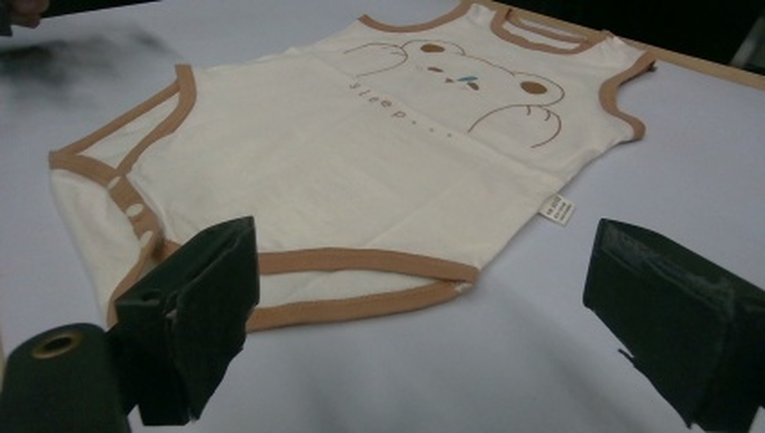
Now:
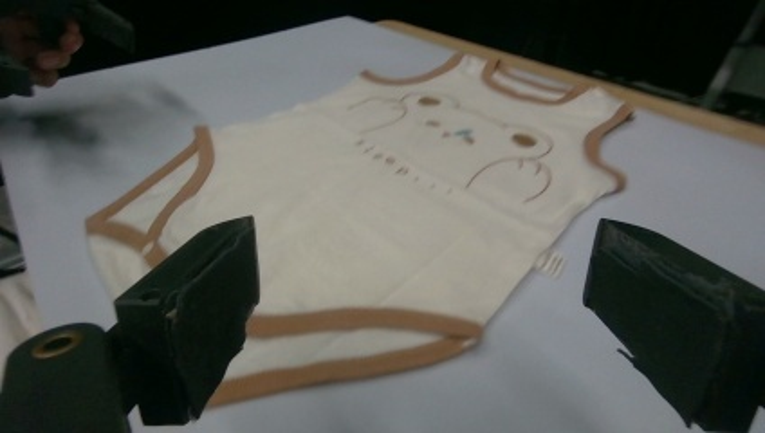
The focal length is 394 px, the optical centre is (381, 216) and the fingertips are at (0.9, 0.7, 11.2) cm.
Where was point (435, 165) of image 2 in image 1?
[436, 109]
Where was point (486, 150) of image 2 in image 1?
[492, 96]
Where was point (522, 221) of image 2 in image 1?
[528, 165]
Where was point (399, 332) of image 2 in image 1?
[386, 275]
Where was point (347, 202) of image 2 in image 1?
[336, 144]
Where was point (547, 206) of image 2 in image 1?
[556, 152]
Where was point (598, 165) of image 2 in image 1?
[614, 113]
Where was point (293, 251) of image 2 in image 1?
[273, 190]
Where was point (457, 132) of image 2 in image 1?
[461, 78]
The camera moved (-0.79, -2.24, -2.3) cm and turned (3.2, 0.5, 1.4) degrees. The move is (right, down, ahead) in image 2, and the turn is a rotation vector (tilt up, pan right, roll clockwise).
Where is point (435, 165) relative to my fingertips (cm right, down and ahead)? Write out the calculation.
Same point in image 1: (436, 109)
Lens distortion: small
With the camera's turn undone = (436, 109) rotated by (-3.2, -0.5, -1.4) degrees = (429, 131)
Disparity in y = 131 - 165 = -34 px
Pixels from centre = 131 - 216 = -85 px
Depth = (focal length × move down - pixels from centre × move ahead) / disparity = (394 × (-2.24) - (-85) × (-2.3)) / (-34) = (-882.56 - 195.5) / (-34) = -1078.06 / (-34) = 31.7 cm
Right of the camera = (x - centre x) × depth / focal length = (435 - 381) × 31.7 / 394 = 4.3 cm
Down from the camera = (y - centre y) × depth / focal length = (165 - 216) × 31.7 / 394 = -4.1 cm
From the fingertips = (right, down, depth) - fingertips = (4.3, -4.1, 31.7) - (0.9, 0.7, 11.2) = (3.4, -4.8, 20.5) cm
Between the fingers? no
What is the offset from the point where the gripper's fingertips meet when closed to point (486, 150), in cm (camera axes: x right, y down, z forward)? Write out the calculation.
Same point in image 1: (492, 96)
Lens distortion: small
With the camera's turn undone = (492, 96) rotated by (-3.2, -0.5, -1.4) degrees = (484, 117)
Disparity in y = 117 - 150 = -33 px
Pixels from centre = 117 - 216 = -99 px
Depth = (focal length × move down - pixels from centre × move ahead) / disparity = (394 × (-2.24) - (-99) × (-2.3)) / (-33) = (-882.56 - 227.7) / (-33) = -1110.26 / (-33) = 33.6 cm
Right of the camera = (x - centre x) × depth / focal length = (486 - 381) × 33.6 / 394 = 9.0 cm
Down from the camera = (y - centre y) × depth / focal length = (150 - 216) × 33.6 / 394 = -5.6 cm
From the fingertips = (right, down, depth) - fingertips = (9.0, -5.6, 33.6) - (0.9, 0.7, 11.2) = (8.1, -6.3, 22.4) cm
Between the fingers? no
